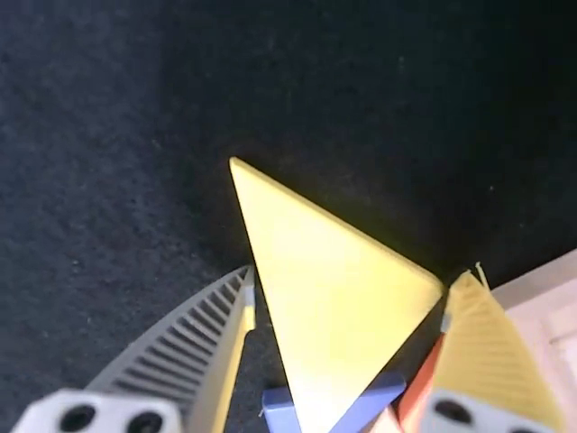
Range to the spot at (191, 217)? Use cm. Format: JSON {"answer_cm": 11.1}
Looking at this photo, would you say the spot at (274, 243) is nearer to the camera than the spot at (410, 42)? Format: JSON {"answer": false}
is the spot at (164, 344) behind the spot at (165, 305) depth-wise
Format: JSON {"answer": false}
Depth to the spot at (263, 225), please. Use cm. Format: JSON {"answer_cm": 11.3}
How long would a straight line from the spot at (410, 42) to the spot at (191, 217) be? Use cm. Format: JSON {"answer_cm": 6.9}
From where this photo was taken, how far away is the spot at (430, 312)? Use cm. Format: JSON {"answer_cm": 12.7}
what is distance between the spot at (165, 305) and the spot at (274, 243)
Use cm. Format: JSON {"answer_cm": 4.0}
